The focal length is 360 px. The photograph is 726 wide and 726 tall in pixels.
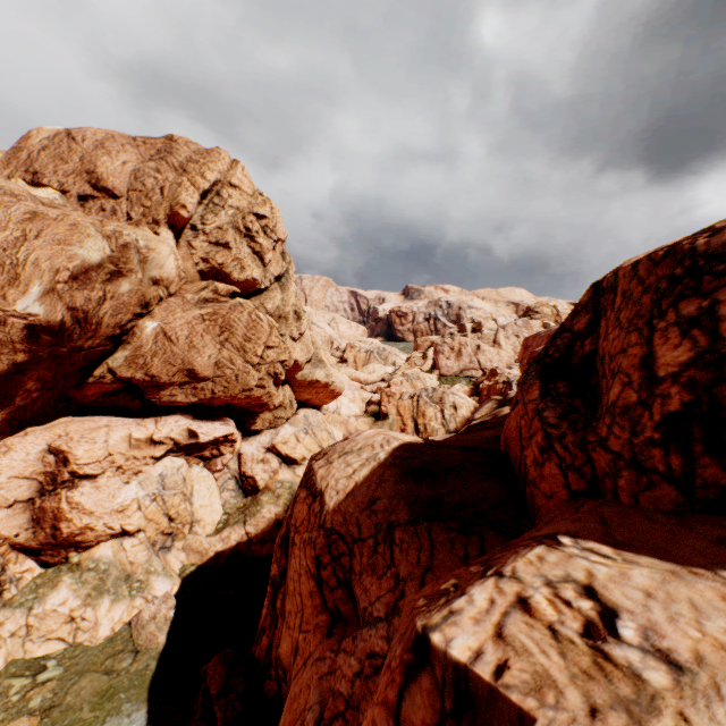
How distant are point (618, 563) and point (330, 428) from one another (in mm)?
37218

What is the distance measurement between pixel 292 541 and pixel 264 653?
629cm

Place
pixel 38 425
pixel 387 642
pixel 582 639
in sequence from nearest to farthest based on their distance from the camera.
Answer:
1. pixel 582 639
2. pixel 387 642
3. pixel 38 425

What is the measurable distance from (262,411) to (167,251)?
17.0 meters

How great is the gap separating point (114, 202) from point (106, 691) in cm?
3162

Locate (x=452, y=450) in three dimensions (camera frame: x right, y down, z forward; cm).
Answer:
(394, 389, 1608)

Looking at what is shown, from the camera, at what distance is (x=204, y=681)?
1830cm

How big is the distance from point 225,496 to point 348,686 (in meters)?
26.9

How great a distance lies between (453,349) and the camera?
190ft

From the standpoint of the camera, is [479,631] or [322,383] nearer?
[479,631]

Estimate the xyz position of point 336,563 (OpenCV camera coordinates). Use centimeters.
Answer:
(-94, 705, 1279)

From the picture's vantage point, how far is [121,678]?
18.6 meters

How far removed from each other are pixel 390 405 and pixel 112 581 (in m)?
31.4

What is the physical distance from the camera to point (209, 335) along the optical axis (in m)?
28.5

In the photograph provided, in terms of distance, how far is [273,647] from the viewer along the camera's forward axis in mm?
15898

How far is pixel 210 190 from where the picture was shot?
31516 millimetres

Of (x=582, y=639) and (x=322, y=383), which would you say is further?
(x=322, y=383)

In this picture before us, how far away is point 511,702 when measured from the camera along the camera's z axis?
150 inches

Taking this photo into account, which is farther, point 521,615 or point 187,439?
point 187,439

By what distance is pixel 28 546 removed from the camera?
2173 cm

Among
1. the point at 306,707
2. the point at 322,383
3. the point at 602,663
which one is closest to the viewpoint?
the point at 602,663

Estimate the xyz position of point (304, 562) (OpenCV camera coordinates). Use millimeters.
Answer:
(-2227, 7588, 13836)

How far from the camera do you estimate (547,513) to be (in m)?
9.94
